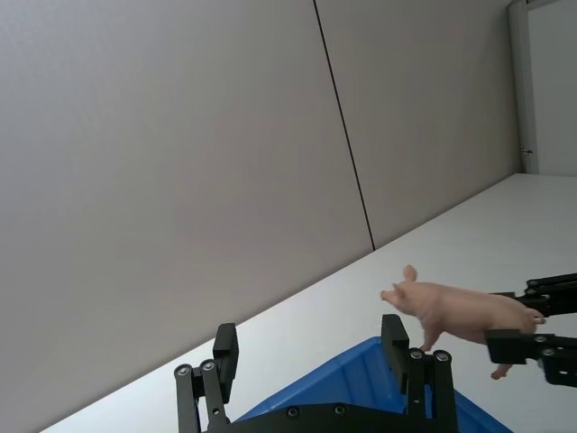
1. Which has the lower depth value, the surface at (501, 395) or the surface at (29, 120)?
The surface at (501, 395).
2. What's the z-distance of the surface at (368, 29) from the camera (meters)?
0.582m.
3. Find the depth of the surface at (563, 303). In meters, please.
0.223m.
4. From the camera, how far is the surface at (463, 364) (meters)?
0.367m.
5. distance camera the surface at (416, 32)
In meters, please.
0.622m.
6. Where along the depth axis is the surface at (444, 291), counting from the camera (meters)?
0.228m.
